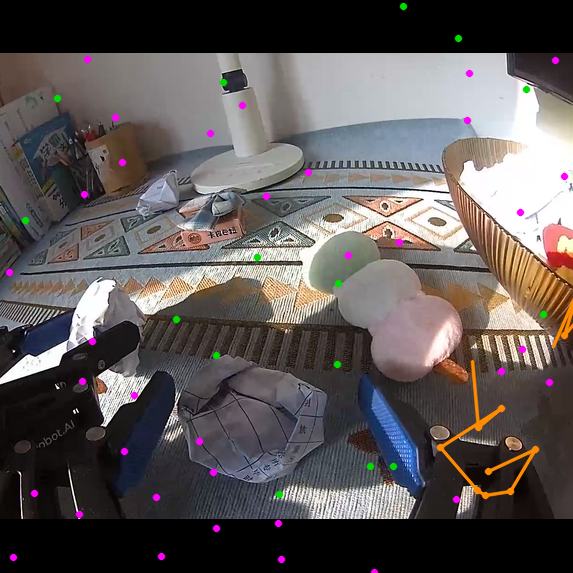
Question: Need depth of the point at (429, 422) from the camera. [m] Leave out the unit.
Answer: 0.117

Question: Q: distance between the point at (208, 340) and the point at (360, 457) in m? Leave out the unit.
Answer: 0.116

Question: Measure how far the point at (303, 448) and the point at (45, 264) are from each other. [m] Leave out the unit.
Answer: 0.428

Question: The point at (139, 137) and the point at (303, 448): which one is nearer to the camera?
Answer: point at (303, 448)

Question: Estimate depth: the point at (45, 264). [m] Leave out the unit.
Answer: 0.307

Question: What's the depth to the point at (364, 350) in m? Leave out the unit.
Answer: 0.154

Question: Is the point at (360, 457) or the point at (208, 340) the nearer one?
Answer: point at (360, 457)

